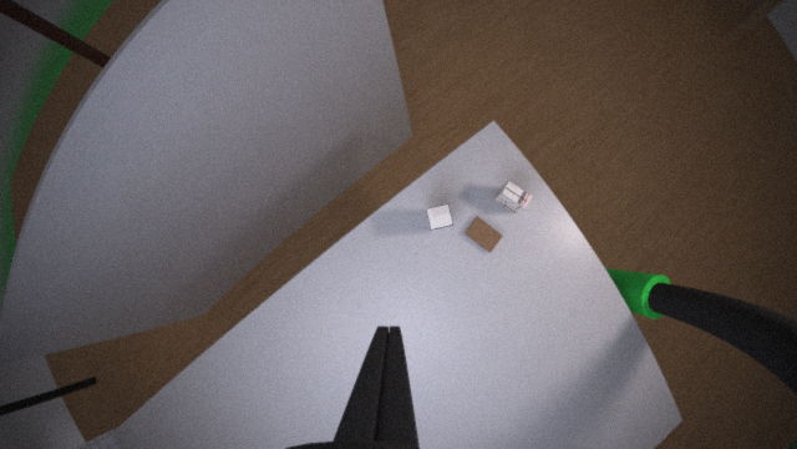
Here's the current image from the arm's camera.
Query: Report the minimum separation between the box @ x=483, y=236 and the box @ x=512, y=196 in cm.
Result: 4
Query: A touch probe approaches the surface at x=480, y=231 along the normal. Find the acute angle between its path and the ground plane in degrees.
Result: 90
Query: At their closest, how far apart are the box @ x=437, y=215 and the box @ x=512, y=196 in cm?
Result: 9
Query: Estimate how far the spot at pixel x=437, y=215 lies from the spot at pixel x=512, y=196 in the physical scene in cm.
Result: 12
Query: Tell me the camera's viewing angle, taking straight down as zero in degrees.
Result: 7
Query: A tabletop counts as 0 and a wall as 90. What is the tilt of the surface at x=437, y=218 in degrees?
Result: 0
